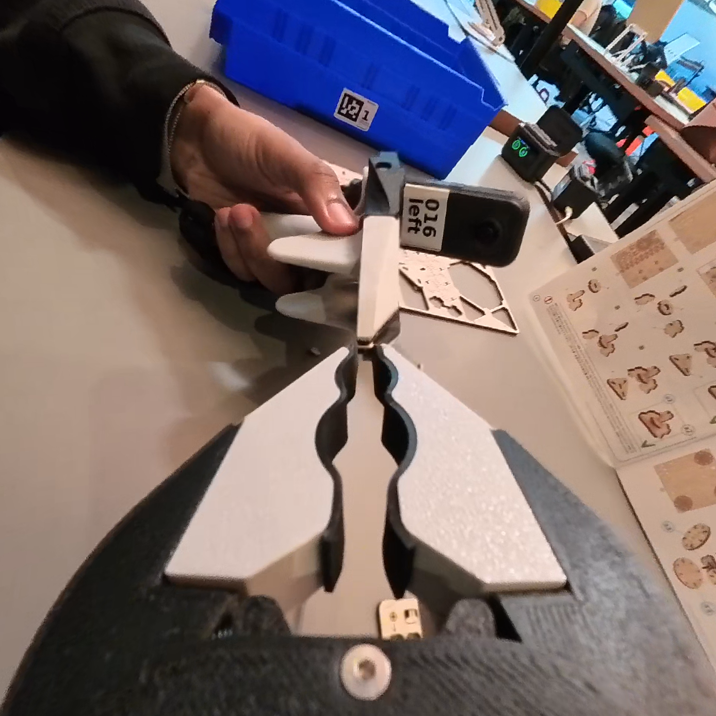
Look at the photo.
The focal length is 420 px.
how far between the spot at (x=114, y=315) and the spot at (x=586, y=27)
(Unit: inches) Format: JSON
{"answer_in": 158.5}

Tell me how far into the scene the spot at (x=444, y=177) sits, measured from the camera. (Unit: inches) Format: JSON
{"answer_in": 20.7}

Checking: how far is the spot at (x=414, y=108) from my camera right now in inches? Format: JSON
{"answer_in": 18.0}

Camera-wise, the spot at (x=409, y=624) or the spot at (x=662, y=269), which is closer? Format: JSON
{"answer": "spot at (x=409, y=624)"}

